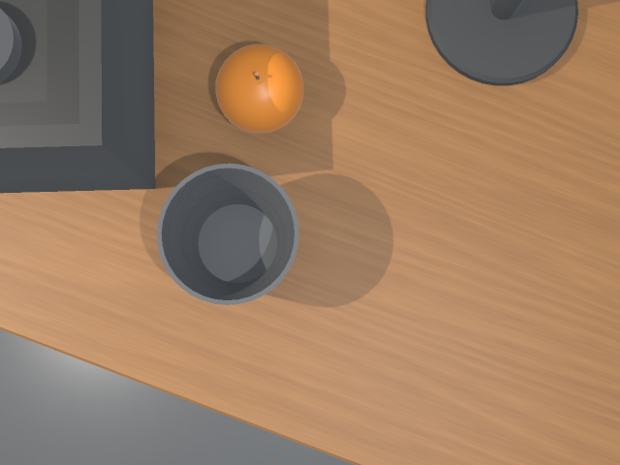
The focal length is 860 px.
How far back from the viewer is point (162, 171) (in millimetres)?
645

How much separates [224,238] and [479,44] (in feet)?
0.779

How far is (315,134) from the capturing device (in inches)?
25.51

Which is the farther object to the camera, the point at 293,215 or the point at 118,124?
the point at 293,215

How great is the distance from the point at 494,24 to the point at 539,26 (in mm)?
33

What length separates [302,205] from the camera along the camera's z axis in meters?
0.643

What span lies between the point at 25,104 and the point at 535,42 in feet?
1.253

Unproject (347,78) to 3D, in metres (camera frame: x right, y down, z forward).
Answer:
(0.028, -0.116, 0.652)

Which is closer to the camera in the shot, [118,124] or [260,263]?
[118,124]

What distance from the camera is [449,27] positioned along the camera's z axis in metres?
0.642

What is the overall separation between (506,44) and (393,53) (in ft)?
0.273

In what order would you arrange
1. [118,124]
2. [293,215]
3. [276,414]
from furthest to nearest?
[276,414], [293,215], [118,124]

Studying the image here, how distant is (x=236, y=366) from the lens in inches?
24.89

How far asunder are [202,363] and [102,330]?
78mm

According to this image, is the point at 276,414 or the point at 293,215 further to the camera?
the point at 276,414

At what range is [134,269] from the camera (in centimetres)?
63.8

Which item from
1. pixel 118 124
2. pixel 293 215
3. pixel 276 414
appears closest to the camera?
pixel 118 124

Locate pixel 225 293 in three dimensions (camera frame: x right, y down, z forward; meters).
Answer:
(-0.057, 0.041, 0.582)

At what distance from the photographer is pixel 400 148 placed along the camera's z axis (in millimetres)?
647

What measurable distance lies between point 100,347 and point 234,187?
0.515ft

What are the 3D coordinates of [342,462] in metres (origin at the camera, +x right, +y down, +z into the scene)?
(0.054, 0.381, 1.433)

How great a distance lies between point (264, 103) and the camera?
59.4 centimetres

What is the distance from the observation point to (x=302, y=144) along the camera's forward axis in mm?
647
